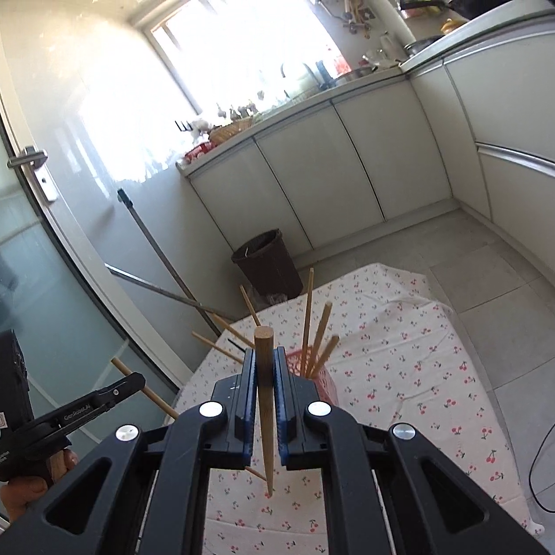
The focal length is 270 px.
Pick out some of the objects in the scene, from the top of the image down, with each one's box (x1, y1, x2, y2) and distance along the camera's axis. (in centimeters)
1. wicker basket: [209, 117, 252, 145], 123.8 cm
2. brown trash can: [231, 229, 303, 303], 114.9 cm

